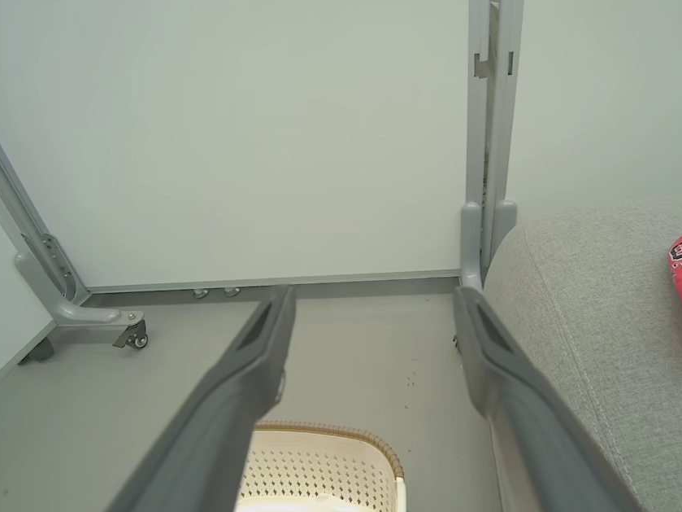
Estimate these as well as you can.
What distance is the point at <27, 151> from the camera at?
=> About 85.4 centimeters.
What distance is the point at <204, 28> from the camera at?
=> About 68.7 centimeters.
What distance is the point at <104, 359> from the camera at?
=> About 91.9 centimeters.
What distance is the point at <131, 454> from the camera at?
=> About 69.1 centimeters.
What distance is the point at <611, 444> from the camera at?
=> About 25.1 centimeters.
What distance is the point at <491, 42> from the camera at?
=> About 65.2 centimeters.
